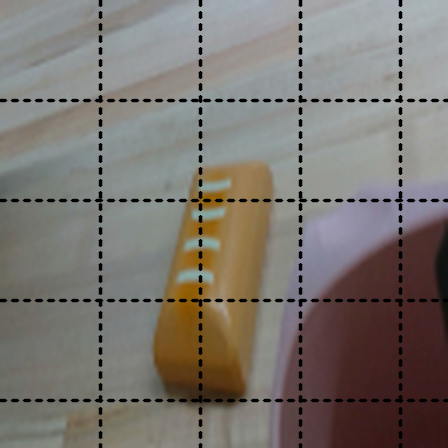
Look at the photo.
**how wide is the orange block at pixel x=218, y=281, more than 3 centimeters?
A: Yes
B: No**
A

